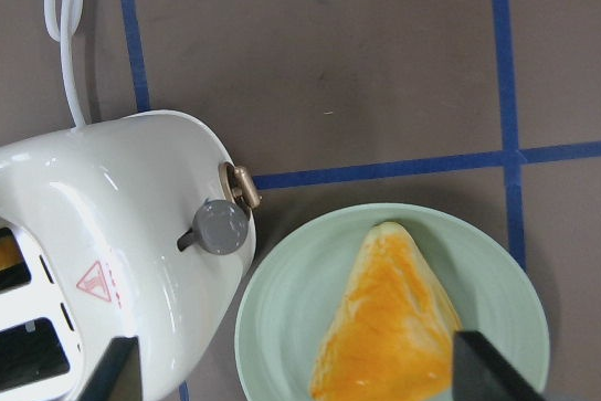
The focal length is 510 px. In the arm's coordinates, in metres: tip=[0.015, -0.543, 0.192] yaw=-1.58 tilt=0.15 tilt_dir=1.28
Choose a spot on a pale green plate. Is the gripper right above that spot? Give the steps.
Pale green plate: pixel (295, 288)
Spot straight below the gripper: (312, 230)
Offset right in the picture ≈ -0.013 m
Offset up in the picture ≈ -0.045 m
Picture right, in the arm's axes = (cos(yaw), sin(yaw)) = (cos(-1.58), sin(-1.58)) = (-0.009, -1.000)
Picture up, in the arm's axes = (-sin(yaw), cos(yaw)) = (1.000, -0.009)
Move = offset right * picture right + offset up * picture up = -0.013 * (-0.009, -1.000) + (-0.045) * (1.000, -0.009) = (-0.045, 0.013) m
New position = tip + move = (0.015, -0.543) + (-0.045, 0.013) = (-0.030, -0.530) m
Distance to move = sqrt((-0.045)^2 + 0.013^2) = 0.047 m
Lined up (within 0.02 m)? 0.047 >= 0.02, so no
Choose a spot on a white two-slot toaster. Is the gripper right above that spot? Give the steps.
White two-slot toaster: pixel (96, 202)
Spot straight below the gripper: (312, 230)
Offset right in the picture ≈ -0.077 m
Offset up in the picture ≈ 0.039 m
Picture right, in the arm's axes = (cos(yaw), sin(yaw)) = (cos(-1.58), sin(-1.58)) = (-0.009, -1.000)
Picture up, in the arm's axes = (-sin(yaw), cos(yaw)) = (1.000, -0.009)
Move = offset right * picture right + offset up * picture up = -0.077 * (-0.009, -1.000) + 0.039 * (1.000, -0.009) = (0.040, 0.077) m
New position = tip + move = (0.015, -0.543) + (0.040, 0.077) = (0.055, -0.466) m
Distance to move = sqrt(0.040^2 + 0.077^2) = 0.087 m
Lined up (within 0.02 m)? 0.087 >= 0.02, so no
